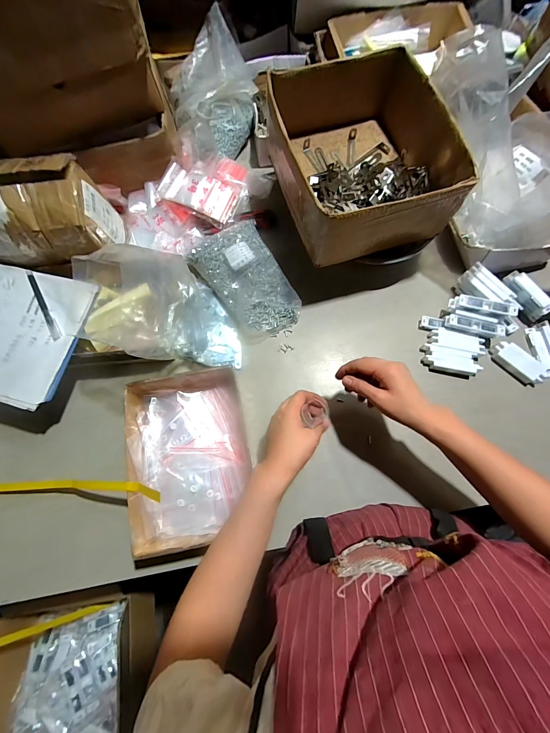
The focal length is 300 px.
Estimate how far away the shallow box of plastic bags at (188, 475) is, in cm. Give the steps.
Endpoints: (187, 372), (187, 551)
Actual size ≈ 28.6 cm
Size in the image = 551 - 372 = 179 px
Distance from the camera = focal length · actual size / size in the image = 300 · 28.6 / 179 = 47.9 cm
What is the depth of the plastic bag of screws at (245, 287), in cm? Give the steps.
Endpoints: (214, 233), (277, 335)
Actual size ≈ 22.5 cm
Size in the image = √((277 - 214)² + (335 - 233)²) = 120 px
Distance from the camera = focal length · actual size / size in the image = 300 · 22.5 / 120 = 56.2 cm
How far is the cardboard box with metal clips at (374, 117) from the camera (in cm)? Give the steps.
Endpoints: (344, 59), (395, 247)
Actual size ≈ 34.2 cm
Size in the image = √((395 - 344)² + (247 - 59)²) = 195 px
Distance from the camera = focal length · actual size / size in the image = 300 · 34.2 / 195 = 52.6 cm
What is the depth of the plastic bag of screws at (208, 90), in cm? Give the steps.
Endpoints: (208, 12), (238, 156)
Actual size ≈ 31.5 cm
Size in the image = √((238 - 208)² + (156 - 12)²) = 147 px
Distance from the camera = focal length · actual size / size in the image = 300 · 31.5 / 147 = 64.3 cm
